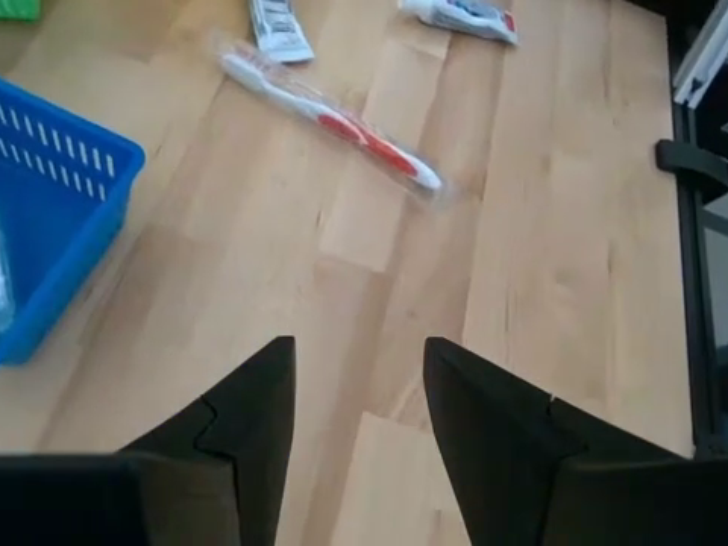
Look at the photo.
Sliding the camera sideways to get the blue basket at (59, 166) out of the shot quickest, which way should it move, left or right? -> right
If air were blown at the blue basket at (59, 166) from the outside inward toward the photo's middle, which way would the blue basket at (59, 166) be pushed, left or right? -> right
